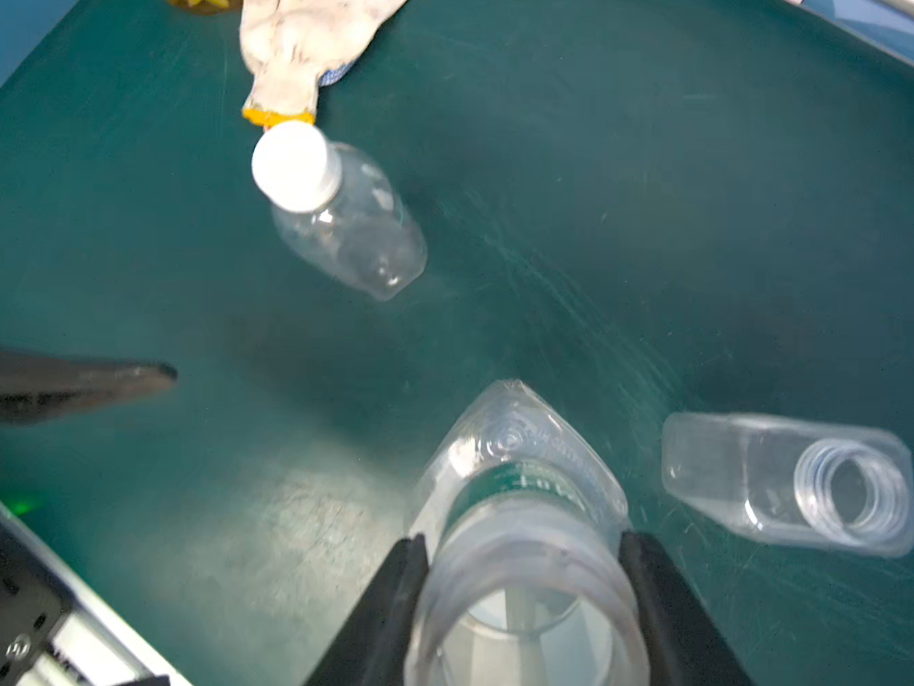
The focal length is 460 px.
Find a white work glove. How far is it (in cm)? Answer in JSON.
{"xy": [314, 14], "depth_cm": 41.9}
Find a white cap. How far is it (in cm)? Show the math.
Location: (296, 160)
Edges: (266, 195), (325, 139)
Size in the image = √((325 - 266)² + (195 - 139)²) = 81 px
True size ≈ 4.1 cm
Distance = focal length × true size / size in the image = 460 × 4.1 / 81 = 23.3 cm
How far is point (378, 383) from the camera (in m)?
0.372
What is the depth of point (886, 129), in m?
0.412
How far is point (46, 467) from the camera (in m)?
0.363
